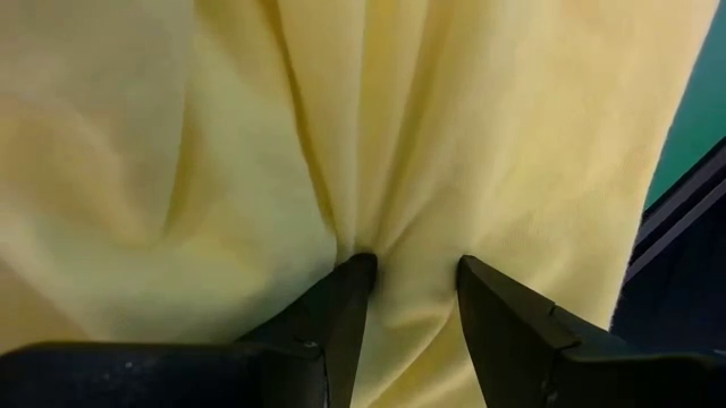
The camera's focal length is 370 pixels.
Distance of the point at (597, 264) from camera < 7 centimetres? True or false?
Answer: False.
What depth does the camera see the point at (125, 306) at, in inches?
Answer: 3 inches.
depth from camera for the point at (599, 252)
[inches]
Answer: 5 inches.
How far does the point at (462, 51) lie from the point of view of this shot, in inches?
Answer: 4 inches.
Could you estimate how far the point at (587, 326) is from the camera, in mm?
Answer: 64 millimetres.
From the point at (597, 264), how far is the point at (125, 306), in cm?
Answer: 14 centimetres.
